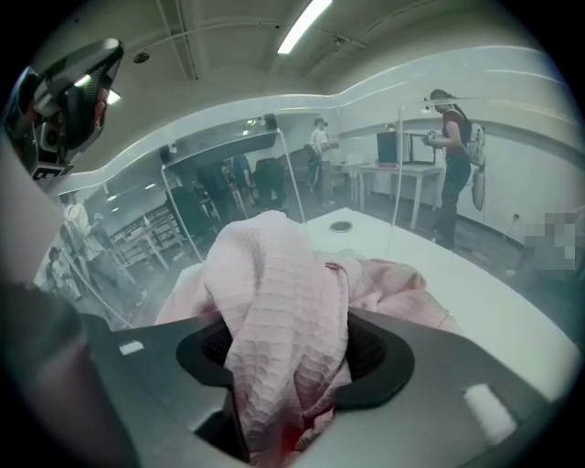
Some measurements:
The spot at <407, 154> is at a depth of 1.5 metres.
